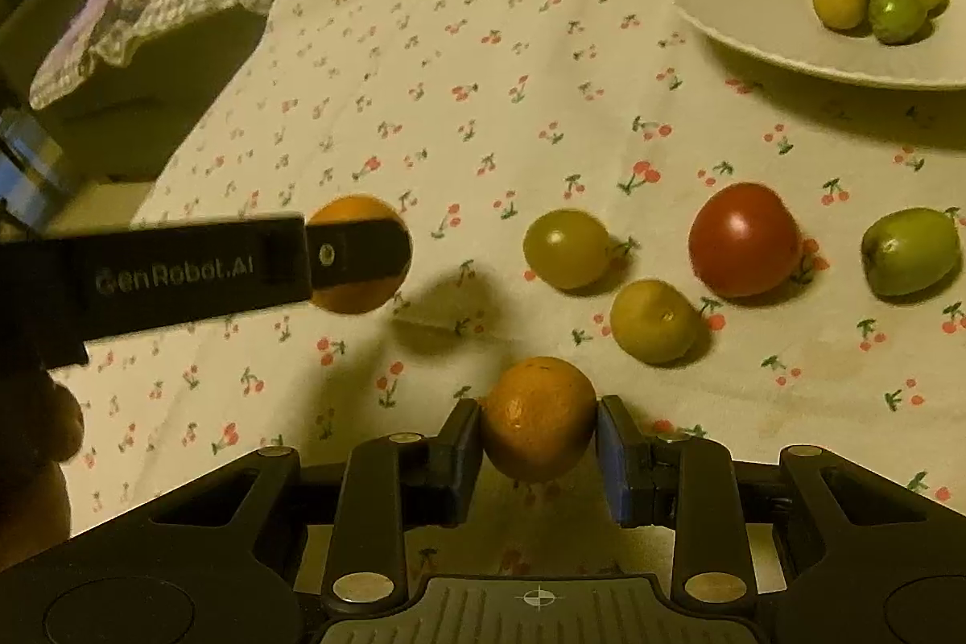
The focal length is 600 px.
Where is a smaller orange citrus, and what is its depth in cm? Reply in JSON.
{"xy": [538, 418], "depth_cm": 13.0}
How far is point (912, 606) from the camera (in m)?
0.048
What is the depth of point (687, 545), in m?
0.066
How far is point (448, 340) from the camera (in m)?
0.227
